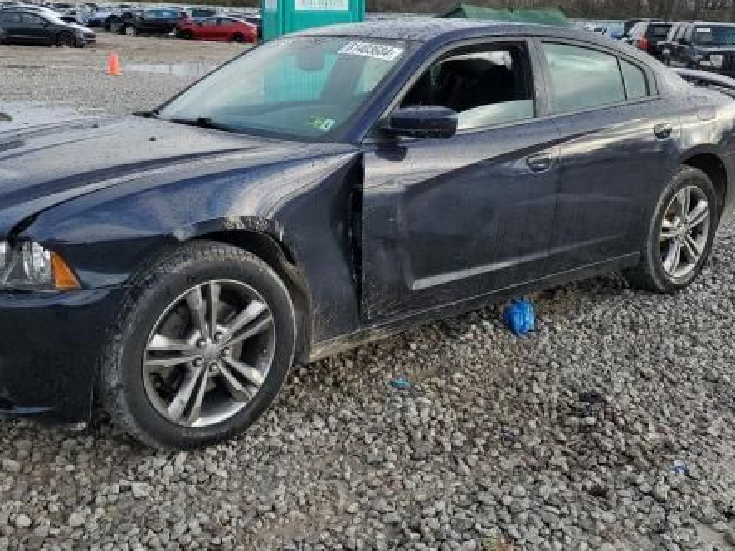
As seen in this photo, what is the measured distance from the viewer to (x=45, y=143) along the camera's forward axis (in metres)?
3.47

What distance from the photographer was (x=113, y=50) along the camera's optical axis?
94.3 ft

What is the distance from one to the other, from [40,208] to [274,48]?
2.02 meters

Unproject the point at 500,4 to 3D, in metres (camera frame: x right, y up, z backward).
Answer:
(10.90, 22.32, -68.17)

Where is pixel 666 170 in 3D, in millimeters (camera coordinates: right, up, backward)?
(1628, 580, -4644)

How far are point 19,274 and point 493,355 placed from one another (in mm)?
2265

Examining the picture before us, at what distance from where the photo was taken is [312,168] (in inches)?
126

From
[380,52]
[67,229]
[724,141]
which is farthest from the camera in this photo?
[724,141]

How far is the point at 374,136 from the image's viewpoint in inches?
134

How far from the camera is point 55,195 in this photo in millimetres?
2780

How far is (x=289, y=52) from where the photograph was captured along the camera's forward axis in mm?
4226

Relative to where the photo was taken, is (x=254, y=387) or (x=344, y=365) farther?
(x=344, y=365)

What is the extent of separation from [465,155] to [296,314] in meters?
1.04

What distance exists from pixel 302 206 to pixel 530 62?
1590mm

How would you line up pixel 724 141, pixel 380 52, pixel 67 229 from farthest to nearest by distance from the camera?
pixel 724 141, pixel 380 52, pixel 67 229

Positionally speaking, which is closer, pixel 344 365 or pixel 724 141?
pixel 344 365

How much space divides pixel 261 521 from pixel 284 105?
194cm

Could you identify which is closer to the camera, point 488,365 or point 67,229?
point 67,229

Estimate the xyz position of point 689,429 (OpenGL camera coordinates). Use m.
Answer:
(1.28, -0.61, -3.46)

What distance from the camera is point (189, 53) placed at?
93.9 feet

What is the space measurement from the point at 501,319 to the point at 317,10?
7784mm

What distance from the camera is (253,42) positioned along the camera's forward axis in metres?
36.2

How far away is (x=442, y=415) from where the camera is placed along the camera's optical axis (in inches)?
136
